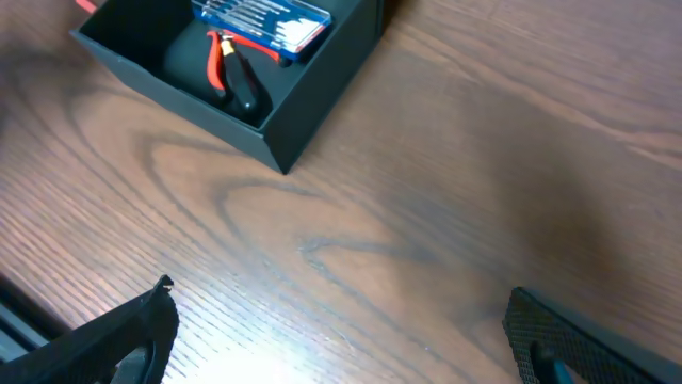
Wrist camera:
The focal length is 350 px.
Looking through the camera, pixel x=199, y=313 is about 0.28 metres away.
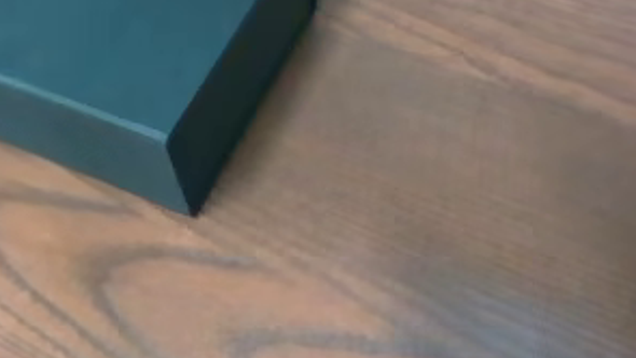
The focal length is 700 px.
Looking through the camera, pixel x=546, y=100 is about 0.45 metres away.
